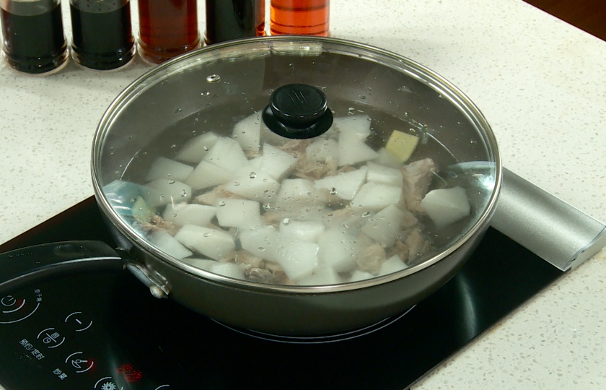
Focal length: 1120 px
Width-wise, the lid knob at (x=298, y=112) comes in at 51 millimeters.
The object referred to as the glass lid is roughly 300 millimeters long.
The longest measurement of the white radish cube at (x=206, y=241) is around 41 millimeters.
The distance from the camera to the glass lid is 827 millimeters.
